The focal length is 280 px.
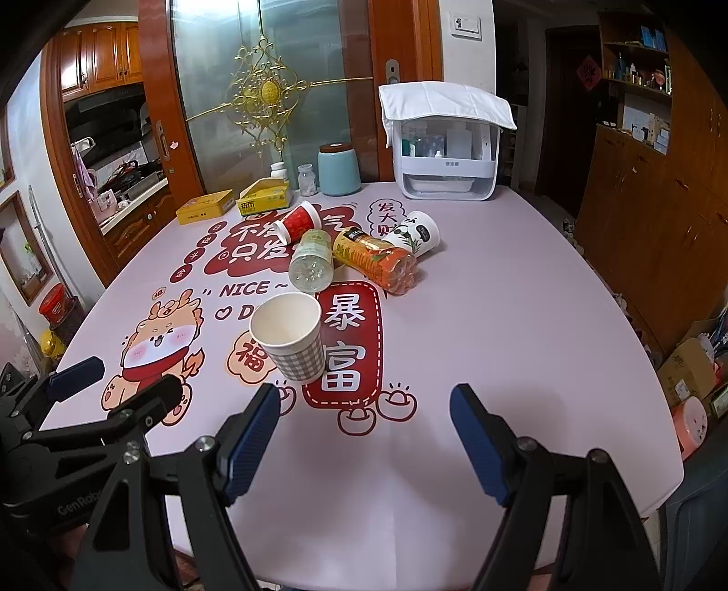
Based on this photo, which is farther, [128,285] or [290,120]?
[290,120]

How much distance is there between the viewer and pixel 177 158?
0.67 meters

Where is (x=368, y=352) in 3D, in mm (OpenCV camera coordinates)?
(4, 47, 332)

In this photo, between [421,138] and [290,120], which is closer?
[421,138]

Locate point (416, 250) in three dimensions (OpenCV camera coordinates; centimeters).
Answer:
(7.9, -9.8, 42.3)

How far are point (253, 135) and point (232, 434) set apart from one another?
899mm

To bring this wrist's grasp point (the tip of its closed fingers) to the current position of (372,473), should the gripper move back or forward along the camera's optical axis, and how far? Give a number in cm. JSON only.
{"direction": "forward", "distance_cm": 10.1}

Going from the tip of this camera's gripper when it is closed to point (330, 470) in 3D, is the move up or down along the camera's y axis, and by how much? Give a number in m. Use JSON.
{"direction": "down", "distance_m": 0.114}

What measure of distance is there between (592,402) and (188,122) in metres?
1.18

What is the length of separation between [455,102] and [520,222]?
1.029 ft

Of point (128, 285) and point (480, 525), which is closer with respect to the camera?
point (480, 525)

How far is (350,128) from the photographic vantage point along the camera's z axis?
694 mm

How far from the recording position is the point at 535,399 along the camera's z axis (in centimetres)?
26.4

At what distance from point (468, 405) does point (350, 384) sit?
0.22m

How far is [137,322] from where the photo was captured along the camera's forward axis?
0.40 meters

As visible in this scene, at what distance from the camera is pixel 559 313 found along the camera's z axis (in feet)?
1.16

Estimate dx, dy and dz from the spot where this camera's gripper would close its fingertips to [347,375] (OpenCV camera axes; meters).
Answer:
(-0.021, 0.035, 0.182)

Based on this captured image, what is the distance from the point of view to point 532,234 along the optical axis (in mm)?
515

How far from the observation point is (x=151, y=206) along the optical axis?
52.06 inches

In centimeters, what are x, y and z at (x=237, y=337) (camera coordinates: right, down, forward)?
(-18.1, 3.4, 36.3)

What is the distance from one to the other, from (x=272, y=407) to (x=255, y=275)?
40.8cm

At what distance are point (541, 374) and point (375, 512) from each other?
24.6cm

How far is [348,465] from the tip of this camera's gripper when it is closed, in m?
0.15

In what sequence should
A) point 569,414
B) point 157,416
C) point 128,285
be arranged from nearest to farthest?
point 157,416, point 569,414, point 128,285

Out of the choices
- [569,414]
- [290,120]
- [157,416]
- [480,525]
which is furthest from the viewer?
[290,120]

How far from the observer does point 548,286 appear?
15.56 inches

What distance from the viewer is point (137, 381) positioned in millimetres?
308
